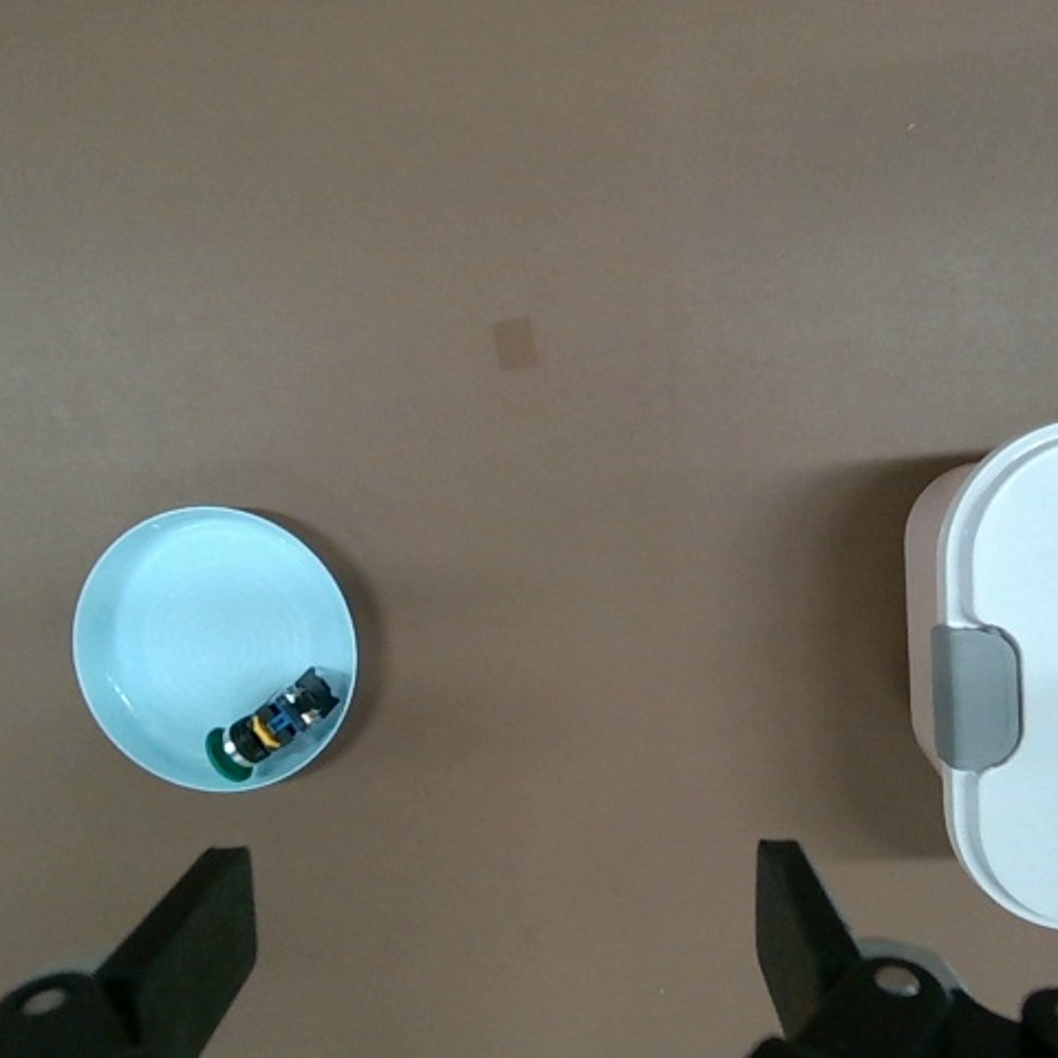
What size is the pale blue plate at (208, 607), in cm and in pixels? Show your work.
Actual span ≈ 18.2 cm
Edges: (214, 508), (214, 790)
Span in pixels = 790 − 508 = 282 px
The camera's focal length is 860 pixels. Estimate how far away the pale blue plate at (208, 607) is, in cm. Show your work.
Depth = focal length × actual span ÷ span in pixels = 860 × 18.2 ÷ 282 = 55.5 cm
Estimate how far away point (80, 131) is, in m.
0.53
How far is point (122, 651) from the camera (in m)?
0.56
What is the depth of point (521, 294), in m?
0.52
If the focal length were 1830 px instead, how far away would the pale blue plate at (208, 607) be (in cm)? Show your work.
Depth = focal length × actual span ÷ span in pixels = 1830 × 18.2 ÷ 282 = 118.1 cm
